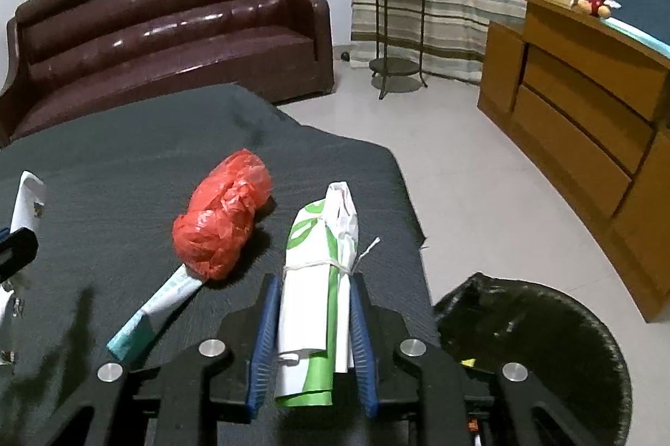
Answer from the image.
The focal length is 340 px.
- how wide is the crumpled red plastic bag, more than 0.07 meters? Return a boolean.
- False
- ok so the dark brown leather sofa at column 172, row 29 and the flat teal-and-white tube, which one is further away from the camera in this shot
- The dark brown leather sofa, by depth.
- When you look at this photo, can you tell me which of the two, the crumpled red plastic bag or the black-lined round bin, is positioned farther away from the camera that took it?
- It's the black-lined round bin.
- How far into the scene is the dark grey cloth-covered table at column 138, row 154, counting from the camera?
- The depth is 0.339 meters.
